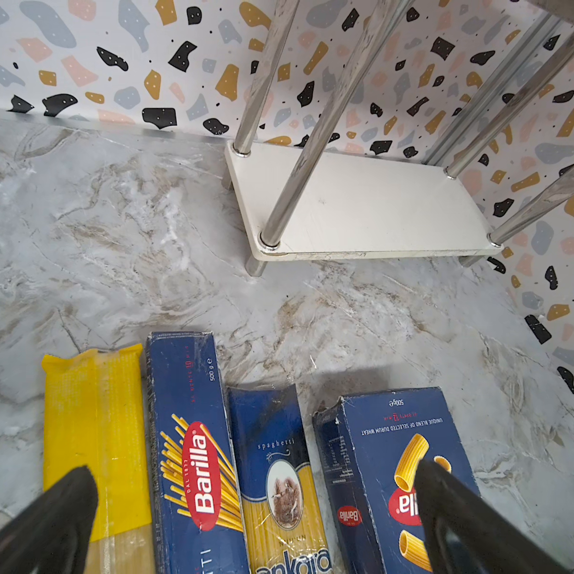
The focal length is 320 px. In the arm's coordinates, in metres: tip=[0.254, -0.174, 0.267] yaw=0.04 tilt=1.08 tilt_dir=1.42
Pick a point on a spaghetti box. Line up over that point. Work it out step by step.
Spaghetti box: pixel (201, 545)
Going straight down, the gripper lands at: (170, 509)
Gap right in the picture ~ 0.027 m
Gap up in the picture ~ -0.023 m
Picture right, in the arm's axes = (cos(yaw), sin(yaw)) = (cos(0.04), sin(0.04)) = (0.999, 0.040)
Picture up, in the arm's axes = (-sin(yaw), cos(yaw)) = (-0.040, 0.999)
Move = gap right * picture right + gap up * picture up = 0.027 * (0.999, 0.040) + (-0.023) * (-0.040, 0.999) = (0.028, -0.022) m
New position = tip + move = (0.254, -0.174) + (0.028, -0.022) = (0.282, -0.196) m
Distance to move = sqrt(0.028**2 + (-0.022)**2) = 0.036 m
Lined up already (within 0.02 m)? 0.036 >= 0.02, so no
